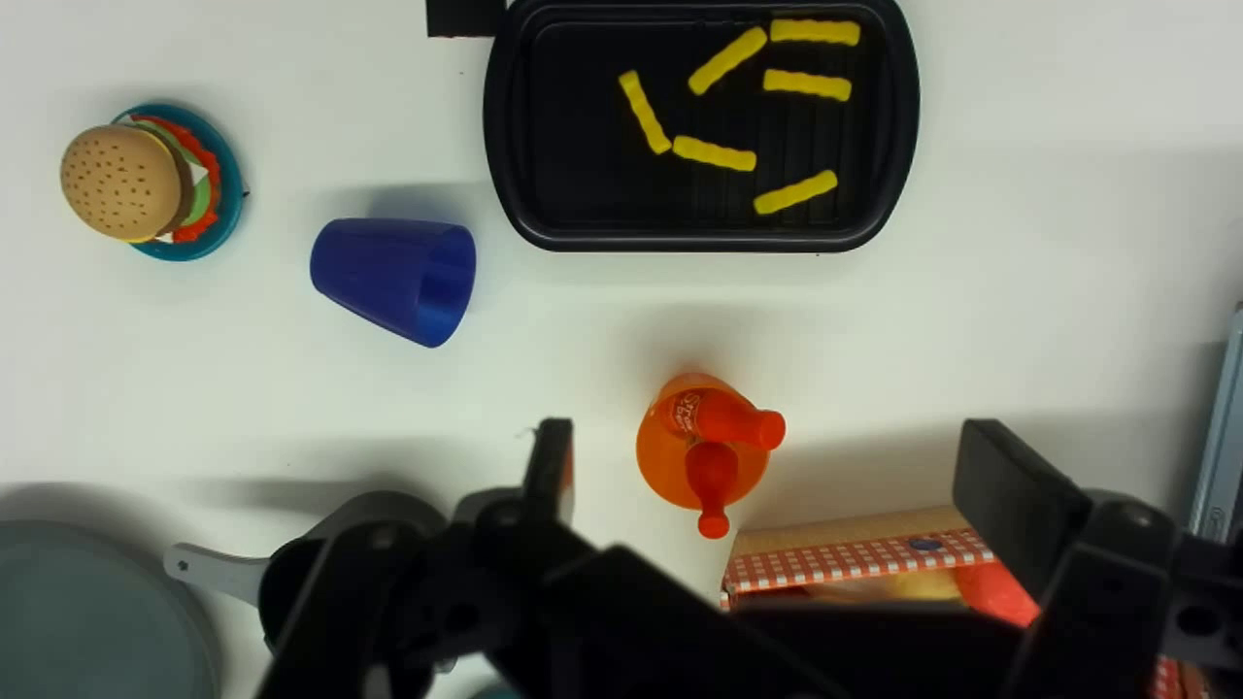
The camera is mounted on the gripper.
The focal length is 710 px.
Quick check: width of the blue cup near column 380, row 272?
A) 4.1 centimeters
B) 6.6 centimeters
B

Not the pixel distance, the real one: how far is the orange cup near column 664, row 467 from the blue cup near column 380, row 272?
A) 41.7 centimeters
B) 9.7 centimeters
C) 20.1 centimeters
C

What width must the gripper clear to close on the orange cup near column 664, row 467?
A) 7.8 centimeters
B) 4.8 centimeters
A

